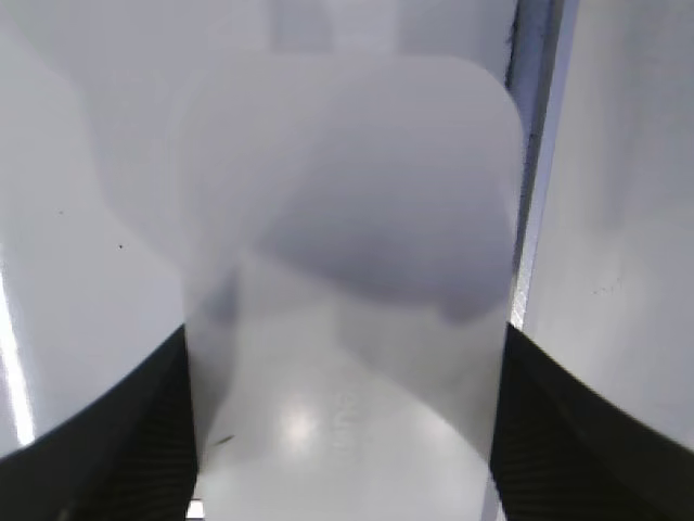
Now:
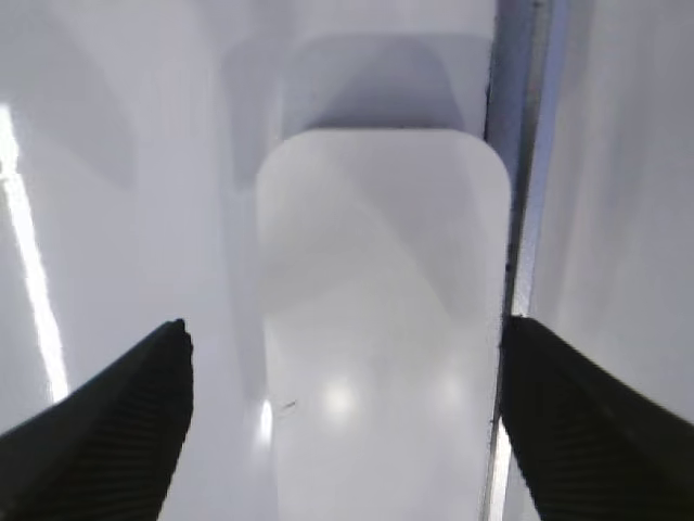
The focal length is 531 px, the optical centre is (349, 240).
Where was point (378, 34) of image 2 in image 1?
out of view
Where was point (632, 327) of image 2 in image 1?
[664, 66]
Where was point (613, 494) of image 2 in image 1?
on the gripper
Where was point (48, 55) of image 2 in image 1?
out of view
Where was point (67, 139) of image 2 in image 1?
out of view
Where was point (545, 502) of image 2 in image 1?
on the gripper
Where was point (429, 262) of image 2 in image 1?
out of view
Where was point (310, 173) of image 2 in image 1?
out of view
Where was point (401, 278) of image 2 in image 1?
out of view
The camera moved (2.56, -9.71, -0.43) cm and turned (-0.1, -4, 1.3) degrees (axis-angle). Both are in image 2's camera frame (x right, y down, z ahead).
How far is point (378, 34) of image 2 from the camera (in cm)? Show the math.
Same point in image 1: out of view, so can't triangulate
Depth ≈ 15.2 cm
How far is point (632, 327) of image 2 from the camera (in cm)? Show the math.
Same point in image 1: (664, 66)
Lens distortion: small
Without the rotation = (664, 66) rotated by (0.1, 4, -1.3) degrees = (712, 49)
Shift in y = 49 - 327 = -278 px
Pixels from centre = 49 - 240 = -191 px
Depth = (focal length · move down - pixels from centre · move ahead) / shift = (531 · (-9.71) - (-191) · (-0.43)) / (-278) = (-5156.01 - 82.13) / (-278) = -5238.14 / (-278) = 18.8 cm
